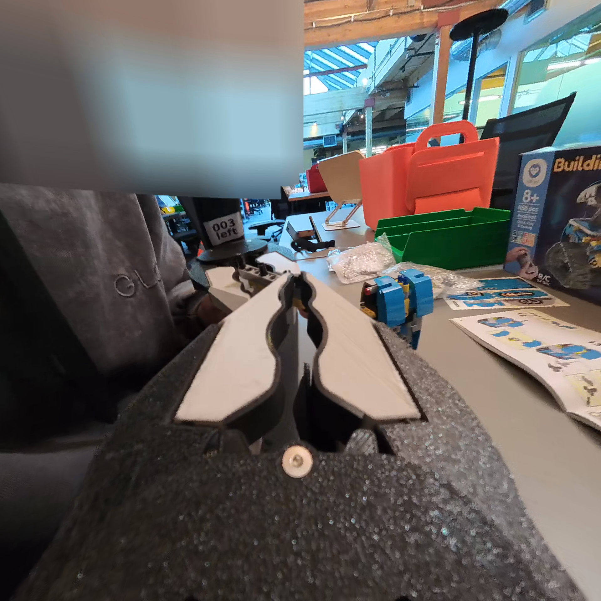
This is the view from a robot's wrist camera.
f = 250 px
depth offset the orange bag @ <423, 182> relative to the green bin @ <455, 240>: 0.147 m
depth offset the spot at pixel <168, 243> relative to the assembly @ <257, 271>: 0.206 m
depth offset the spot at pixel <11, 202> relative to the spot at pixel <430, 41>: -4.704 m
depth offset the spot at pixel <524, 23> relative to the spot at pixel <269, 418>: 4.023 m
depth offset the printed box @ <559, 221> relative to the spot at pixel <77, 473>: 0.237 m
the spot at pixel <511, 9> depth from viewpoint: 3.441 m
